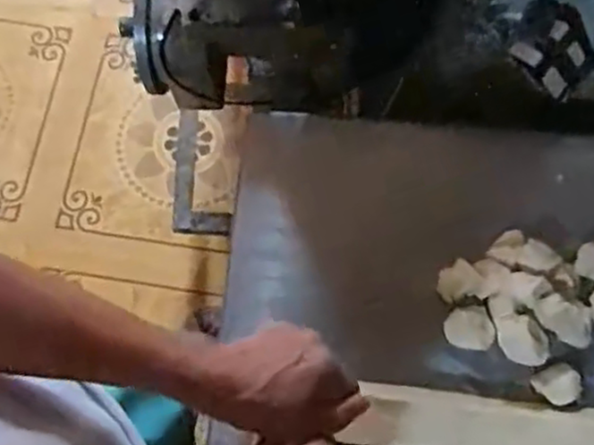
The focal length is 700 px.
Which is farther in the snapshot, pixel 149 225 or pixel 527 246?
pixel 149 225

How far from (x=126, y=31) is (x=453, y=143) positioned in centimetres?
50.0

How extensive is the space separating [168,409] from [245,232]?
0.751ft

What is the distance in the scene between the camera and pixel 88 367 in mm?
474

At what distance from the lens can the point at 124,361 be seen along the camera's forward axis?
478mm

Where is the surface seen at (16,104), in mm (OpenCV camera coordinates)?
(-655, -277, 1627)

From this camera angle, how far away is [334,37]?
0.835 m

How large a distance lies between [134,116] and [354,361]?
1.109 meters

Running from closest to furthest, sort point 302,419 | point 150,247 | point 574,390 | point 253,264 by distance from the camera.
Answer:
point 302,419
point 574,390
point 253,264
point 150,247

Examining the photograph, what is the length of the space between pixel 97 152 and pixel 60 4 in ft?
1.313

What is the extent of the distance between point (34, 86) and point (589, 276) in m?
1.377

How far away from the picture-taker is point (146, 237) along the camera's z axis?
151.8cm

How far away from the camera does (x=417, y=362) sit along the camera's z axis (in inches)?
25.57

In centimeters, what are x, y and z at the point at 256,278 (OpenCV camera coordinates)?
(-4.1, 5.6, 69.5)

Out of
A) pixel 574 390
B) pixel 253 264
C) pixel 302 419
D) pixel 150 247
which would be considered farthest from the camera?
pixel 150 247

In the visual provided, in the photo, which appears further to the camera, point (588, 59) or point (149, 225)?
point (149, 225)

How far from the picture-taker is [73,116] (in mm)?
1617

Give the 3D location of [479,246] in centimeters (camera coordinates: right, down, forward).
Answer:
(17.6, 2.3, 67.1)

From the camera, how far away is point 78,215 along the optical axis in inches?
60.14

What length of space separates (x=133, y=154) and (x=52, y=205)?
0.692ft

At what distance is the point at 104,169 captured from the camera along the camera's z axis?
1568mm

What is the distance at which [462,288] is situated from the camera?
64.5cm

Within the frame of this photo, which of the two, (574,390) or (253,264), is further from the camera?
(253,264)
